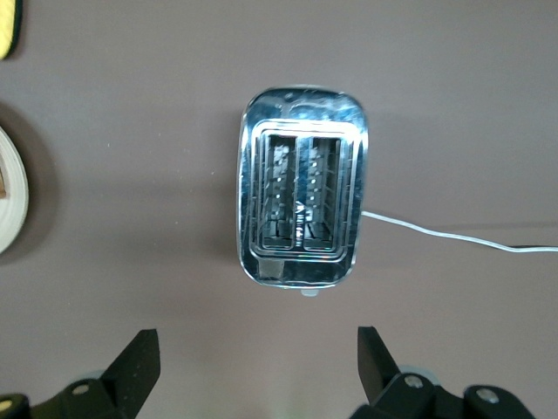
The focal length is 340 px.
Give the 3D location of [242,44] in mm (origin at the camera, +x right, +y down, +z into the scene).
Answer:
(-62, -266, 539)

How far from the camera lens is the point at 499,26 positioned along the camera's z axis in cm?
53.8

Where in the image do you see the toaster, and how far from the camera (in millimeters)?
(302, 209), 425 millimeters

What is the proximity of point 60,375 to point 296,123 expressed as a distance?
0.663 metres

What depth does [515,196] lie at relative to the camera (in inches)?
23.20

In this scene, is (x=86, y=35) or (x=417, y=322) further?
(x=417, y=322)

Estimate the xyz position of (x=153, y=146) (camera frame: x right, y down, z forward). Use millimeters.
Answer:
(-215, -109, 567)

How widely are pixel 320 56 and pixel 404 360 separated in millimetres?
575

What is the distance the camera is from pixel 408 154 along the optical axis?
0.574 meters

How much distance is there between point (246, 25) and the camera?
1.752ft

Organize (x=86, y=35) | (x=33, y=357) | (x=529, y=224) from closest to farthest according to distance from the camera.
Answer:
(x=86, y=35) → (x=529, y=224) → (x=33, y=357)

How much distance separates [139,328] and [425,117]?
0.635 metres

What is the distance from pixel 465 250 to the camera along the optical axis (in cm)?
60.7

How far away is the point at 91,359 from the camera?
640 mm

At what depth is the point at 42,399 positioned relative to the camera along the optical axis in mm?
653

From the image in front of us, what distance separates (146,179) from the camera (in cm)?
57.8

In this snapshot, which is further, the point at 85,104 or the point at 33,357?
the point at 33,357

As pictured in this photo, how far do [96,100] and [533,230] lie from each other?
790mm
